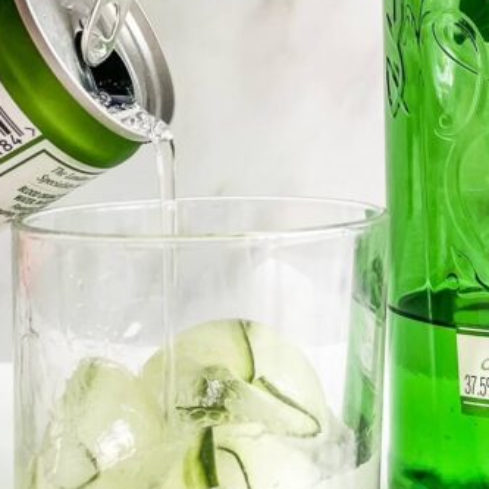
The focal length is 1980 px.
(1) Depth reading at the glass tumbler rim? Round it.
Solution: about 42 cm
(2) Along whichever side is longest, how long is the glass tumbler rim? Round it.
Solution: about 8 cm
